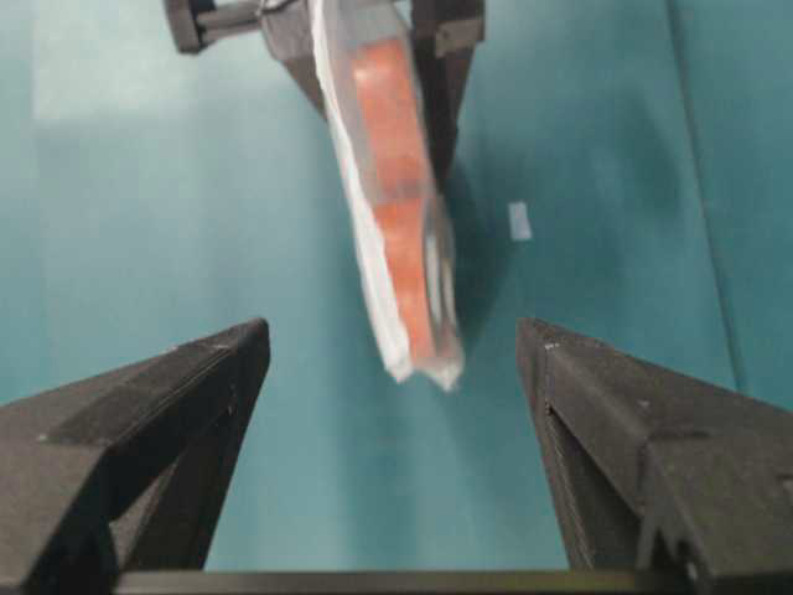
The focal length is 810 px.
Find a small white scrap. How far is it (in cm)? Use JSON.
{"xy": [521, 221], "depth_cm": 39.0}
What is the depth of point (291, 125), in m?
0.415
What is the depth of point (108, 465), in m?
0.096
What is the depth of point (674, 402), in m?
0.100
